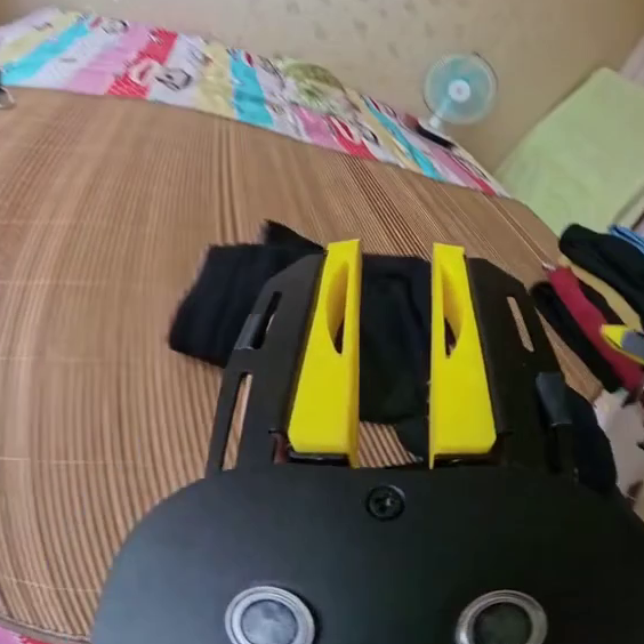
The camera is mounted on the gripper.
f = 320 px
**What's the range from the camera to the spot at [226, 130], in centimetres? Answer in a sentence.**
Relative to the camera, the spot at [226, 130] sits at a depth of 61.0 cm.

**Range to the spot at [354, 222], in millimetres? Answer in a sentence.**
In this image, the depth of the spot at [354, 222] is roughly 586 mm.

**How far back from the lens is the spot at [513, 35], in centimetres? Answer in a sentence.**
The distance between the lens and the spot at [513, 35] is 107.6 cm.

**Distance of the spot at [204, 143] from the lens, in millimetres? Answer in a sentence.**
The camera sees the spot at [204, 143] at a depth of 549 mm.

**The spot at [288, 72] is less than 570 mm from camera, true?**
No

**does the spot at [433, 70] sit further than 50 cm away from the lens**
Yes

